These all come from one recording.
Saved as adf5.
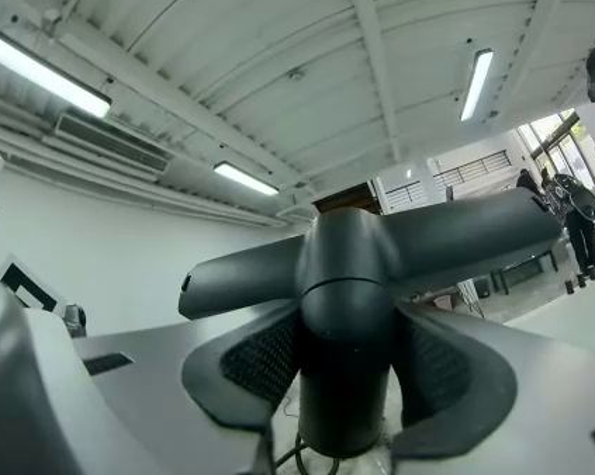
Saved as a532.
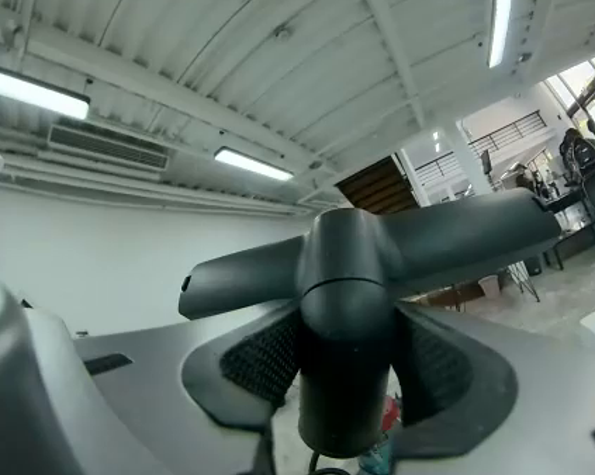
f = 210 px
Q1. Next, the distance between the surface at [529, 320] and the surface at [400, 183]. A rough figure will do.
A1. Around 307 centimeters.

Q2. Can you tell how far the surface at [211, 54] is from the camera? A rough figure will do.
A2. Around 133 centimeters.

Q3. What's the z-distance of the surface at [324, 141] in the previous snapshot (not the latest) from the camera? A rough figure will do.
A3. Around 269 centimeters.

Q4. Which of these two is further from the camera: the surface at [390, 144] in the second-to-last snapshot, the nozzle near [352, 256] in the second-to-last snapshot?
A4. The surface at [390, 144] in the second-to-last snapshot.

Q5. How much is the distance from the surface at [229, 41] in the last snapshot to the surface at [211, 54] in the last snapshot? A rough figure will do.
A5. Around 18 centimeters.

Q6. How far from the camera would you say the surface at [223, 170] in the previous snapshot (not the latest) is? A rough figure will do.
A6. Around 238 centimeters.

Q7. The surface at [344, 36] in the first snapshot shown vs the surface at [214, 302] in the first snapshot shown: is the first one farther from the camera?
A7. Yep.

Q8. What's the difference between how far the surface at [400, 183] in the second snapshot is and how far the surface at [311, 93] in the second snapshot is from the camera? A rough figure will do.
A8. Around 172 centimeters.

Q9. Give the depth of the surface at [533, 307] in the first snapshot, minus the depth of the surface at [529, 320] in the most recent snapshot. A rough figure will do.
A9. 29 centimeters.

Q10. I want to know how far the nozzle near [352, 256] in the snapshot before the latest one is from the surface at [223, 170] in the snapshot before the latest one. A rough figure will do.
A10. Around 255 centimeters.

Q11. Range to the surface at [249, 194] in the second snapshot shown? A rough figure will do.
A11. Around 369 centimeters.

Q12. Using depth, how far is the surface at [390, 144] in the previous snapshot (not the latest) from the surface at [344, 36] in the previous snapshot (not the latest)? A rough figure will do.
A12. Around 195 centimeters.

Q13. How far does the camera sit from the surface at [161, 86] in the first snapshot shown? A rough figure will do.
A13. Around 145 centimeters.

